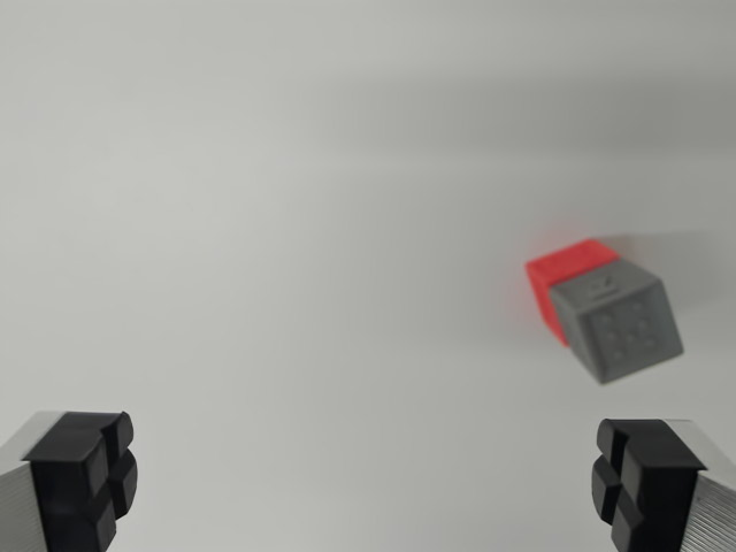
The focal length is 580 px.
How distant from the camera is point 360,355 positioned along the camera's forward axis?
1.562 ft

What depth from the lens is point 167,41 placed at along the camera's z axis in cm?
41.8

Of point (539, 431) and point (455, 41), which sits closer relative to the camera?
point (455, 41)

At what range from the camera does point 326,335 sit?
472 mm

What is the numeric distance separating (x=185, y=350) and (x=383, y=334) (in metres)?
0.161

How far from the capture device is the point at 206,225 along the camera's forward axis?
1.475ft

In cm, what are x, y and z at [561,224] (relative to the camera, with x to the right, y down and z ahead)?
(14.3, -4.1, 45.1)

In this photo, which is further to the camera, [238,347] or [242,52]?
[238,347]

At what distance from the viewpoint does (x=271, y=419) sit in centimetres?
49.0

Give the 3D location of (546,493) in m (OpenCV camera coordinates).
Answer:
(0.148, 0.188, 0.509)

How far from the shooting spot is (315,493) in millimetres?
508

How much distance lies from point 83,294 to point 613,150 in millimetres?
423

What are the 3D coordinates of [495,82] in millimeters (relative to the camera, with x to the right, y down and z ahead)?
(86, -142, 425)

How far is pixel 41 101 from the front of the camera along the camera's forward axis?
0.427m

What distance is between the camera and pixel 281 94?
42.7cm

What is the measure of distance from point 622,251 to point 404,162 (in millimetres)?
184

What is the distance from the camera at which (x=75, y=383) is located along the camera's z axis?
0.481 metres

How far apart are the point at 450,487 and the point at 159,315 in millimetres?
284

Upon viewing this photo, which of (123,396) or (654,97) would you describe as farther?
(123,396)

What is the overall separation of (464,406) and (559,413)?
80mm

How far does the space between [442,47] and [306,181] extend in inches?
5.42
